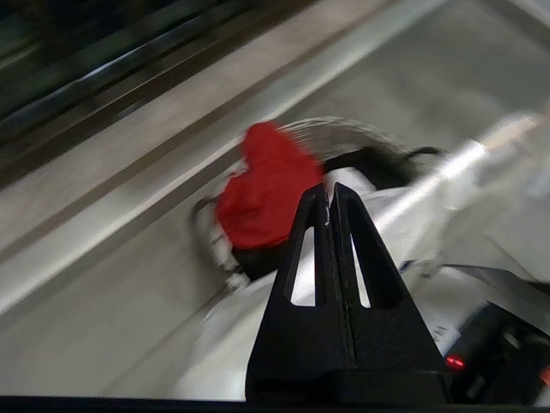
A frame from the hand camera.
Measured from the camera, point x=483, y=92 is 1159 mm away.
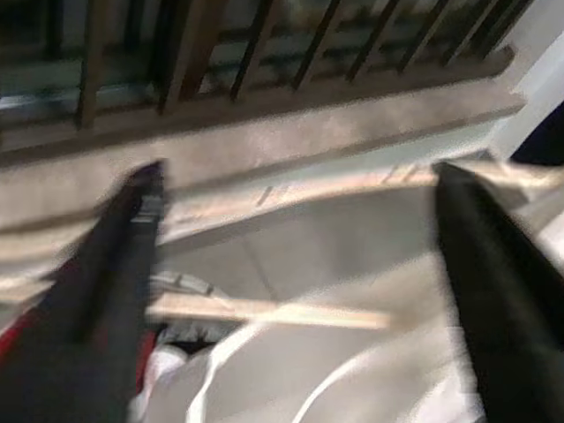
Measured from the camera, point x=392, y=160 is 1325 mm away.
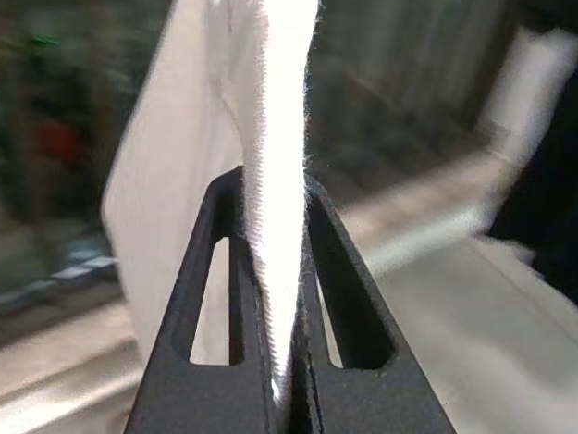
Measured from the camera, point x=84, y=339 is 1133 mm away.
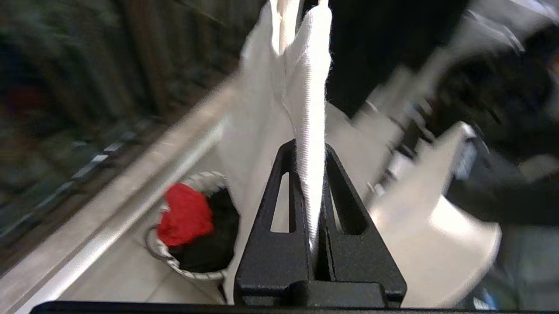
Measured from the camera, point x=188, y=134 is 1196 mm away.
